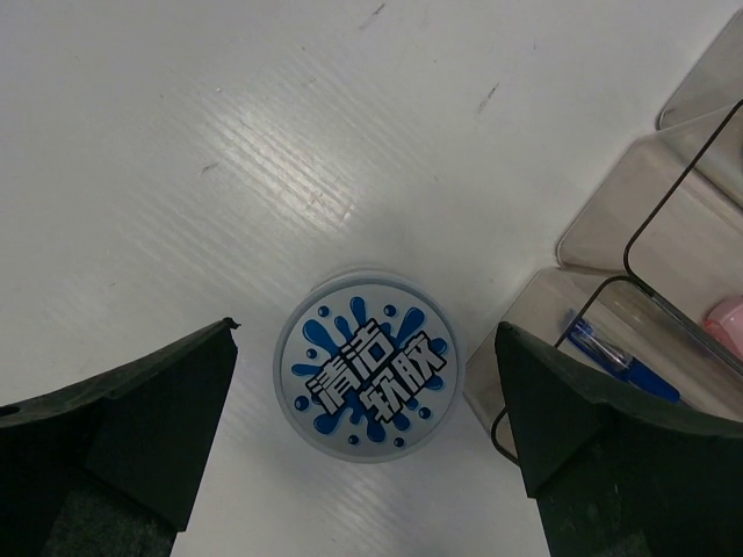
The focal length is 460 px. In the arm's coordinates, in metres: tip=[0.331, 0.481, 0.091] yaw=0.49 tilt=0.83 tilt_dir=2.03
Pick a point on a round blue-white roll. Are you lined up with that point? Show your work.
Round blue-white roll: pixel (366, 364)
Spot straight below the gripper: (363, 333)
Gap right in the picture ≈ 0.001 m
Gap up in the picture ≈ -0.011 m
Picture right, in the arm's axes = (cos(yaw), sin(yaw)) = (cos(0.49), sin(0.49)) = (0.882, 0.471)
Picture up, in the arm's axes = (-sin(yaw), cos(yaw)) = (-0.471, 0.882)
Move = gap right * picture right + gap up * picture up = 0.001 * (0.882, 0.471) + (-0.011) * (-0.471, 0.882) = (0.006, -0.009) m
New position = tip + move = (0.331, 0.481) + (0.006, -0.009) = (0.337, 0.472) m
Length of the move = sqrt(0.006^2 + (-0.009)^2) = 0.011 m
Lined up (within 0.02 m)? 0.011 < 0.02, so yes
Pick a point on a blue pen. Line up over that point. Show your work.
Blue pen: pixel (611, 347)
Spot straight below the gripper: (363, 333)
Gap right in the picture ≈ 0.119 m
Gap up in the picture ≈ -0.018 m
Picture right, in the arm's axes = (cos(yaw), sin(yaw)) = (cos(0.49), sin(0.49)) = (0.882, 0.471)
Picture up, in the arm's axes = (-sin(yaw), cos(yaw)) = (-0.471, 0.882)
Move = gap right * picture right + gap up * picture up = 0.119 * (0.882, 0.471) + (-0.018) * (-0.471, 0.882) = (0.113, 0.040) m
New position = tip + move = (0.331, 0.481) + (0.113, 0.040) = (0.444, 0.521) m
Length of the move = sqrt(0.113^2 + 0.040^2) = 0.120 m
Lined up before moving (within 0.02 m)? 0.120 >= 0.02, so no
